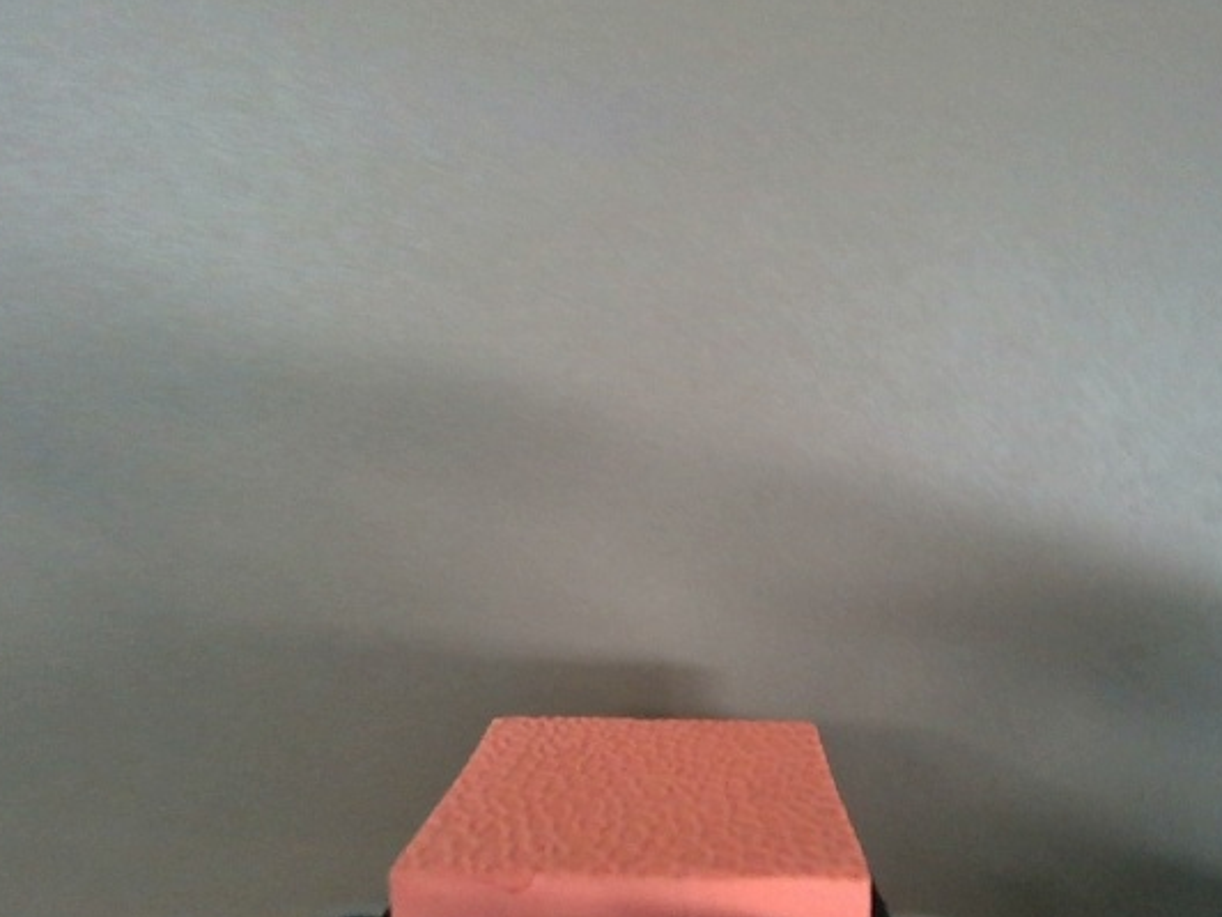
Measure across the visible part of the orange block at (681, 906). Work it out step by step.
Physical span ≈ 5.8 cm
Edge pixels: (391, 906), (869, 906)
Span in the image = 869 - 391 = 478 px
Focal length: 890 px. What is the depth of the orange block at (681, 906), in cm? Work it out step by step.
Distance from the camera = focal length · physical span / span in the image = 890 · 5.8 / 478 = 10.8 cm
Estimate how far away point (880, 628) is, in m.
0.210
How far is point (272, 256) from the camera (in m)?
0.192
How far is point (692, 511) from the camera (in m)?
0.204
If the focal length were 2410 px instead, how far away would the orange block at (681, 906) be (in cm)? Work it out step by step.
Distance from the camera = focal length · physical span / span in the image = 2410 · 5.8 / 478 = 29.2 cm
